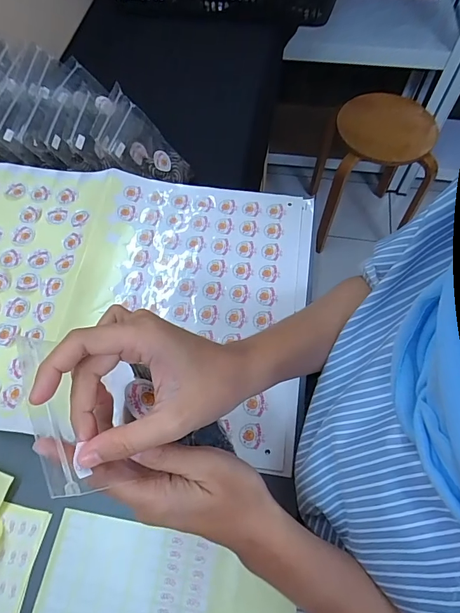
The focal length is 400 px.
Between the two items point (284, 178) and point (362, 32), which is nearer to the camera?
point (362, 32)

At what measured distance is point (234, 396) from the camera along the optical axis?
238 millimetres

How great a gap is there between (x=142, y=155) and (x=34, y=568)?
1.569 ft

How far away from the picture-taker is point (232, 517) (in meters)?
0.232

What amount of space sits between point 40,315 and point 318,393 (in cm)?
30.4

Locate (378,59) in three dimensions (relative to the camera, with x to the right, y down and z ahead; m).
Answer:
(0.469, -0.777, 1.257)

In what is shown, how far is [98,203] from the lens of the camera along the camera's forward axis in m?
0.488

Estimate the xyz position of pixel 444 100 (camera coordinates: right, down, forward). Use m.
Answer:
(0.707, -0.679, 1.315)

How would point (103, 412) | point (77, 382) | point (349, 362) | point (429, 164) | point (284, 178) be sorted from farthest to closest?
point (284, 178)
point (429, 164)
point (349, 362)
point (103, 412)
point (77, 382)

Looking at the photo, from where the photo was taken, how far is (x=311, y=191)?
1.697 metres

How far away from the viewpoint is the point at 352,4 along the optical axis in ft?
4.068

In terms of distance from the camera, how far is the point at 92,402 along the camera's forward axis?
21.6 centimetres

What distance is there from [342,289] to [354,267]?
1.309 m

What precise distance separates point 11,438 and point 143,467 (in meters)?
0.214

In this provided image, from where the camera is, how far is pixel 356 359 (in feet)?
0.980

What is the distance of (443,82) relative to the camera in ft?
4.151

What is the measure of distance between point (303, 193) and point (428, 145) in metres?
0.516

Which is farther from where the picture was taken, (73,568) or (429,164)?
(429,164)

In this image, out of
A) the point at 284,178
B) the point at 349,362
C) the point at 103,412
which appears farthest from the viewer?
the point at 284,178

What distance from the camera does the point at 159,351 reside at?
21.5cm

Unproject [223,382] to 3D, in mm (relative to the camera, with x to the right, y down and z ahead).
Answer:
(-4, 44, 233)

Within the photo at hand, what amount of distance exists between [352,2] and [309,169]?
60.8cm

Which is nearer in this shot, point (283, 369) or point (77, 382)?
point (77, 382)
